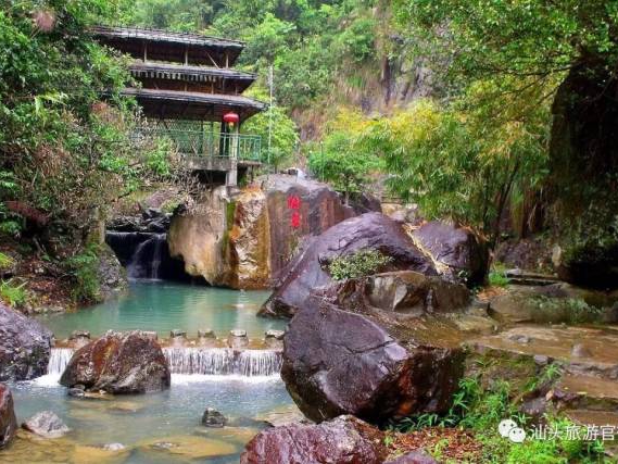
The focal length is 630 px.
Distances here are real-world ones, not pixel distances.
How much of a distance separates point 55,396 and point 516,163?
9147 millimetres

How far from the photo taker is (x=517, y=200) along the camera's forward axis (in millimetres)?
16105

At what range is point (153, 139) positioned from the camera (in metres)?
17.0

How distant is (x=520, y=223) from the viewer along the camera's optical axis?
18604 millimetres

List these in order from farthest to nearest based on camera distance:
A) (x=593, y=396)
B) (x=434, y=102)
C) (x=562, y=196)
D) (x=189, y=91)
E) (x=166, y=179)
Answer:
1. (x=189, y=91)
2. (x=166, y=179)
3. (x=434, y=102)
4. (x=562, y=196)
5. (x=593, y=396)

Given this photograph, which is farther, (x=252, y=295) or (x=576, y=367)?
(x=252, y=295)

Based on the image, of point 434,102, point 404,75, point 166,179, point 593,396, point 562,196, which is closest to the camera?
point 593,396

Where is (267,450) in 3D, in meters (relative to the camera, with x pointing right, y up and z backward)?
(-0.34, -1.78, -5.11)

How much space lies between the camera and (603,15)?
617 cm

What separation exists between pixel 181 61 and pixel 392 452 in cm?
2255

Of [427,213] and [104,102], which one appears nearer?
[427,213]

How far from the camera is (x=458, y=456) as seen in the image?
16.6 feet

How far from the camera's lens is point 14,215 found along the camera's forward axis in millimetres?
13982

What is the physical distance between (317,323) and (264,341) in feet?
15.7

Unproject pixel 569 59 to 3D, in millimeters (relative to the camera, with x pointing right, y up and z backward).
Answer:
(3004, 1990, -7204)

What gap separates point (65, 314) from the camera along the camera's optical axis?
13708 mm

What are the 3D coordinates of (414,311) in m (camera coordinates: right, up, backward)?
(1.22, -0.92, -7.23)

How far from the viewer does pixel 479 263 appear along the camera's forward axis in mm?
14005

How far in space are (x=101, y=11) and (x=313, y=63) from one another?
2313 centimetres

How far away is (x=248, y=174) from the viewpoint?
24877 mm

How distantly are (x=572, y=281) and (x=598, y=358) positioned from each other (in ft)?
12.2

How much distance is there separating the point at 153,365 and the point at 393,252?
563 cm
